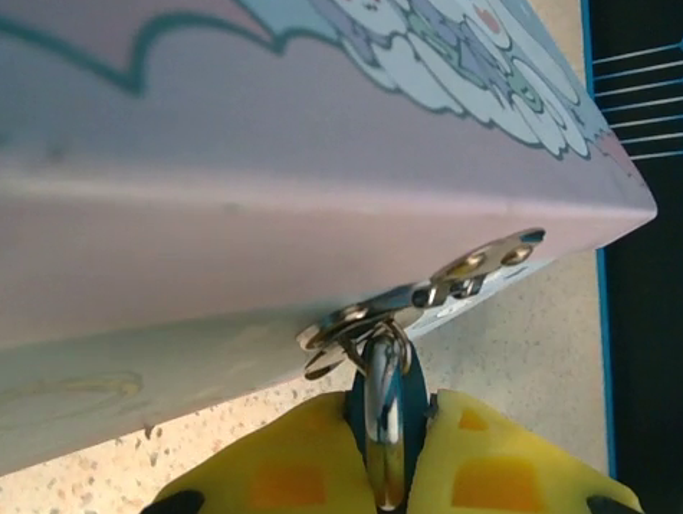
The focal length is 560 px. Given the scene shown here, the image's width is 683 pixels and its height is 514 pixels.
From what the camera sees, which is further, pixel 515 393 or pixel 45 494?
pixel 515 393

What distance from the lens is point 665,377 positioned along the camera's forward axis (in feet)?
1.85

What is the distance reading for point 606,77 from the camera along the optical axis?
1.913ft

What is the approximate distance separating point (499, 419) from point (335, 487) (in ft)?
0.09

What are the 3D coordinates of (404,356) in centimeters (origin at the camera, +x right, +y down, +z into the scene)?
(0.9, 1.4, 8.1)

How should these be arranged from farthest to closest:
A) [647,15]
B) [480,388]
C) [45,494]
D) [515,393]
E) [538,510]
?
1. [647,15]
2. [515,393]
3. [480,388]
4. [45,494]
5. [538,510]

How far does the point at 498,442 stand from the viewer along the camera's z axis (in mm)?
74

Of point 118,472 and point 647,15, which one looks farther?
point 647,15

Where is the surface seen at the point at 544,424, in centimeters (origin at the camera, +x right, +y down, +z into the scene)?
(14.8, 12.2, 40.4)

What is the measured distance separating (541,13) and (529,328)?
0.834ft

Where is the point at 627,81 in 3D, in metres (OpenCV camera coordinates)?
(0.309, -0.189, 0.570)

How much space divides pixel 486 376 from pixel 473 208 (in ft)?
0.94

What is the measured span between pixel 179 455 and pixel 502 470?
124 mm

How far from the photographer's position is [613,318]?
595 millimetres

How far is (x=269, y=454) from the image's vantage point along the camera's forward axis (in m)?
0.07

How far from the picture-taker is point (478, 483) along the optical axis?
0.221ft

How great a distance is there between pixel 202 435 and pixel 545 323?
30.7cm

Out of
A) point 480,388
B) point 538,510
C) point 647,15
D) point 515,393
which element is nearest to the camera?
point 538,510

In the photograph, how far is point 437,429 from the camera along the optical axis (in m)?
0.08

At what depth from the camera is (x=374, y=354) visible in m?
0.08

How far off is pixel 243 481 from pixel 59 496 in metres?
0.10

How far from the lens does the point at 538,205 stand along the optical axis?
0.256 feet

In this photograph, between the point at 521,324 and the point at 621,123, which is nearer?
the point at 521,324
